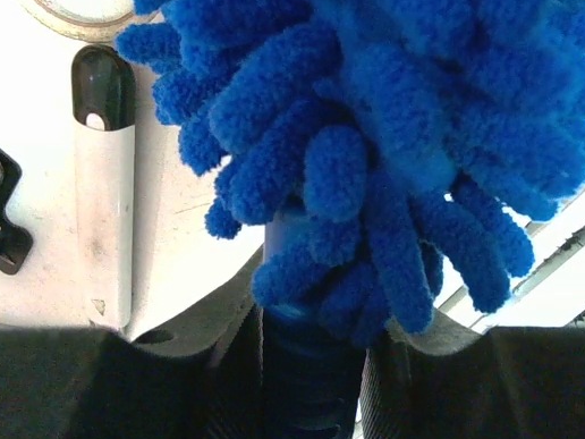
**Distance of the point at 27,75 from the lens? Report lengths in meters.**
around 0.214 metres

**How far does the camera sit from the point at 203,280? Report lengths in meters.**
around 0.233 metres

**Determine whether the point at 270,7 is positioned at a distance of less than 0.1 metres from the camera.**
yes

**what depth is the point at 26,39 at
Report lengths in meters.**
around 0.207 metres

